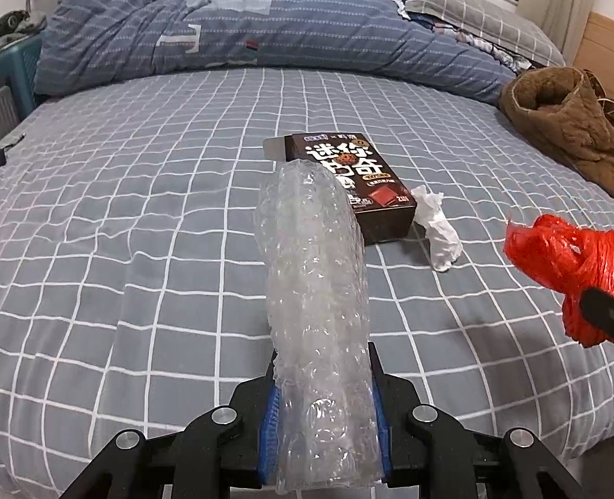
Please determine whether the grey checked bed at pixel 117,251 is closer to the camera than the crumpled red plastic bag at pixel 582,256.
no
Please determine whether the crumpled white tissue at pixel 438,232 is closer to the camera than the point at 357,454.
no
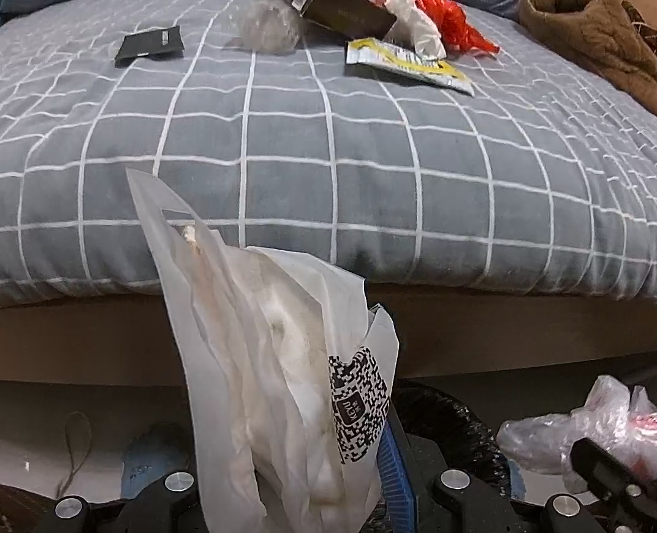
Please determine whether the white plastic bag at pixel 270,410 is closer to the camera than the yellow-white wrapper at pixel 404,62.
yes
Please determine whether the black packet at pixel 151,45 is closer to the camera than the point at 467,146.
no
